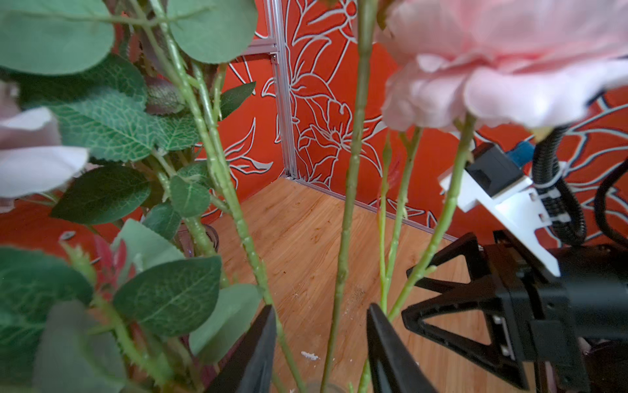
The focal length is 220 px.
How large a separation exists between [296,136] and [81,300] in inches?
29.48

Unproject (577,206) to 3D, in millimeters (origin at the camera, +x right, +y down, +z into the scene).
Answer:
(190, 13, 161)

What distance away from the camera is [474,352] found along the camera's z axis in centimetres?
15.7

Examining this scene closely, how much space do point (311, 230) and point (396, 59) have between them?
0.53m

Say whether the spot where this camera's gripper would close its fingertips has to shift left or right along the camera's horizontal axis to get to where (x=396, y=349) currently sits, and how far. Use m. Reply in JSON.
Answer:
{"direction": "right", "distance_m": 0.025}

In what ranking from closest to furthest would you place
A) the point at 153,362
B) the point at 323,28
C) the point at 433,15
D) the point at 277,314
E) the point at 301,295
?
the point at 433,15, the point at 153,362, the point at 277,314, the point at 301,295, the point at 323,28

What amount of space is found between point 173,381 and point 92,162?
0.303 ft

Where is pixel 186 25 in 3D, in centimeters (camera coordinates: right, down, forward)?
(-5.6, -6.4, 9.2)

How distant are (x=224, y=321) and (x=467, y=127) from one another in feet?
0.44

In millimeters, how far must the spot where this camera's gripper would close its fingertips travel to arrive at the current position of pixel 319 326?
344

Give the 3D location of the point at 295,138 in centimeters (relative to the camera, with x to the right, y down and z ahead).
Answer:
(-8.7, -17.2, 79.7)

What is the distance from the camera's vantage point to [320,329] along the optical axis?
386 millimetres

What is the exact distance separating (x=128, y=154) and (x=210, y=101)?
4.2 centimetres

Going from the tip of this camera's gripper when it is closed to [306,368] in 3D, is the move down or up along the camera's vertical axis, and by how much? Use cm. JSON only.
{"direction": "down", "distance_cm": 21.0}

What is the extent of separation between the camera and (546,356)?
134 millimetres

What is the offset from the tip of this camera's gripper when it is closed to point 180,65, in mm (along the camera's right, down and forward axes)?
(-60, -101, 1)

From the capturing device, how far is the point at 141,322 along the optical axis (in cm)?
7.8

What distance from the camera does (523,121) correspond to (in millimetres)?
53

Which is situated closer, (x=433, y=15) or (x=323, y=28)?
(x=433, y=15)

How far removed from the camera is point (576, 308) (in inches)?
5.48

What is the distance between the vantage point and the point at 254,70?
2.057ft

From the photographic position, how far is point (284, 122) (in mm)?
767

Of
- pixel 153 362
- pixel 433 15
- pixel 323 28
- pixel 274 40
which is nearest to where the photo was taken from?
pixel 433 15

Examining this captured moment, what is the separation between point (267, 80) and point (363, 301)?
62.2 cm

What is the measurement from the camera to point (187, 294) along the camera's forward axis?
7.9 cm

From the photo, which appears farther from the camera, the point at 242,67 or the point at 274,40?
the point at 274,40

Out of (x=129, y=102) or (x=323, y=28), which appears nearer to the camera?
(x=129, y=102)
